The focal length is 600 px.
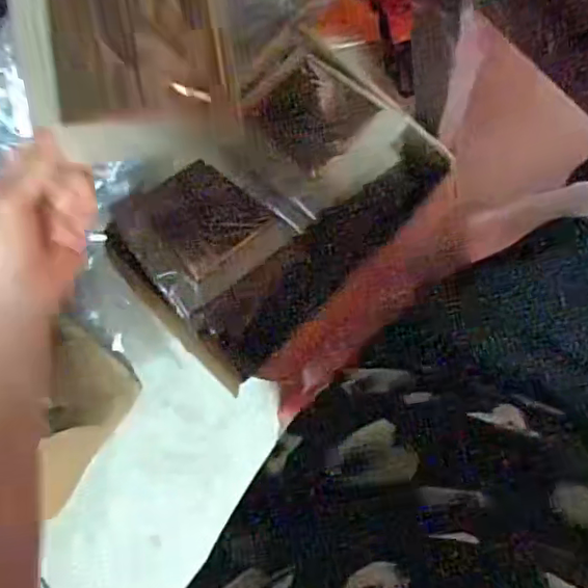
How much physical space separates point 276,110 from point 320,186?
0.110 meters

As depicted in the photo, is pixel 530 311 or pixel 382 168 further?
pixel 382 168

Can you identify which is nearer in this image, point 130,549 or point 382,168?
point 382,168

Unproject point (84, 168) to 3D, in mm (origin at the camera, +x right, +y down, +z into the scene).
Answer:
(-143, -86, 413)

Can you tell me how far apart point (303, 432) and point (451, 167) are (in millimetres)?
460

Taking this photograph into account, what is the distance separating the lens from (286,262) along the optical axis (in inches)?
28.73

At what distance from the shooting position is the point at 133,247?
0.718 meters

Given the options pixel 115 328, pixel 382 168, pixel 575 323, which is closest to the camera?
pixel 575 323

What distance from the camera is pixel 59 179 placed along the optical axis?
1.342 feet

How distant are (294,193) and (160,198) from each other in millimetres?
158

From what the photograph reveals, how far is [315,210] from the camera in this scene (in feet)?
2.376

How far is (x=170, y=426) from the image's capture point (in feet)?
3.472

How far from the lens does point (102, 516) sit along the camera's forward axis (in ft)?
3.371

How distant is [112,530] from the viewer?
1.029 metres

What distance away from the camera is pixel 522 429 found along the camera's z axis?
1.156 feet

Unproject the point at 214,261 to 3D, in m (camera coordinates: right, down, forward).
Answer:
(-0.094, -0.039, 0.713)

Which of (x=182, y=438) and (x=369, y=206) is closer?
(x=369, y=206)

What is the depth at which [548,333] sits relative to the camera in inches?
16.41

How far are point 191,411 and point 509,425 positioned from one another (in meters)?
0.780

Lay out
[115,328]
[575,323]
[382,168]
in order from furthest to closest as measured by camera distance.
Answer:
[115,328] → [382,168] → [575,323]

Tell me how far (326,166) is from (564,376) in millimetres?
404

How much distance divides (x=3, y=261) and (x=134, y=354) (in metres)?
0.680

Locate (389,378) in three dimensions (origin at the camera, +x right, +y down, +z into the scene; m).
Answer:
(0.065, 0.058, 0.410)
